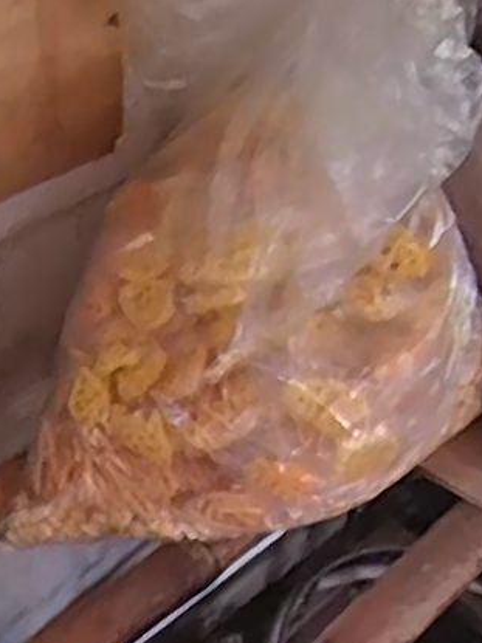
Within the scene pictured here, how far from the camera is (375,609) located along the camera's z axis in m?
0.796

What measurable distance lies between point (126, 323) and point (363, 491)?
23.5 centimetres

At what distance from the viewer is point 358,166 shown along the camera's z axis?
63.9 cm

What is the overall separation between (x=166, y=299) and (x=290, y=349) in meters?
0.121

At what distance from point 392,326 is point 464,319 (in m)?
0.093

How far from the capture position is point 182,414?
725mm

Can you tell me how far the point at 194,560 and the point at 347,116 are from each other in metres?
0.396

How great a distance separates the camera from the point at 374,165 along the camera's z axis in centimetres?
63.6

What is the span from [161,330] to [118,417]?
0.078 m

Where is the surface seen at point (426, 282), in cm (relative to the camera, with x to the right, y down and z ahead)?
(14.0, -2.8, 75.3)

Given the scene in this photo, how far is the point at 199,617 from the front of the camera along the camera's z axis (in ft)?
5.842

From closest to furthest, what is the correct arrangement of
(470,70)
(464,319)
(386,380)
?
(470,70) → (386,380) → (464,319)

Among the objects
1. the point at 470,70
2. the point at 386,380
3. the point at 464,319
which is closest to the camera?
the point at 470,70

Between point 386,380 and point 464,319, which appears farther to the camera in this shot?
point 464,319

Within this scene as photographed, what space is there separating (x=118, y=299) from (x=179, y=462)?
14.0 centimetres

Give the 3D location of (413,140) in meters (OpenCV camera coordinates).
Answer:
(0.107, -0.113, 0.624)

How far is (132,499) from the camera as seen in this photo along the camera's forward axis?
0.795 metres

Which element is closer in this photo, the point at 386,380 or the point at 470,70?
the point at 470,70

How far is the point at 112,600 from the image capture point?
754mm

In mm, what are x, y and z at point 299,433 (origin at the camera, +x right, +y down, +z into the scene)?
(42, 81, 695)

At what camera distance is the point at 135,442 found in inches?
29.62

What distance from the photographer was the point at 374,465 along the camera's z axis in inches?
28.65
